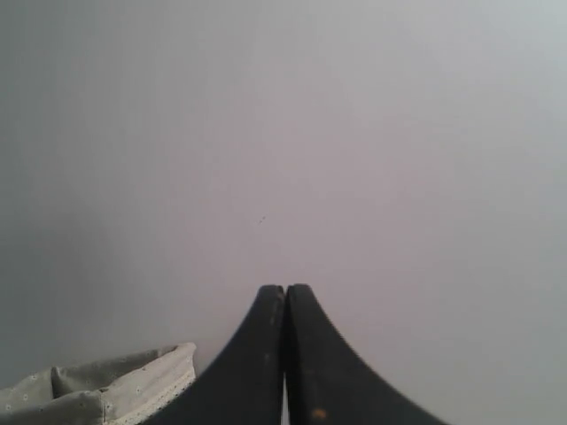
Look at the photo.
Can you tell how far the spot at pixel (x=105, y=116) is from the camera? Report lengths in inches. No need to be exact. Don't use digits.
thirty inches
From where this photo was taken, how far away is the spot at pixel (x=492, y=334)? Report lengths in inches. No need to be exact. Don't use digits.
twenty-six inches
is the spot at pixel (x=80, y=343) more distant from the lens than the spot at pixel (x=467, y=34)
yes
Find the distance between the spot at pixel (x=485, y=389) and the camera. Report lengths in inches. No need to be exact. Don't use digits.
twenty-six inches
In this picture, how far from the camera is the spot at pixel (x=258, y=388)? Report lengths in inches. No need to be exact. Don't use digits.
three inches
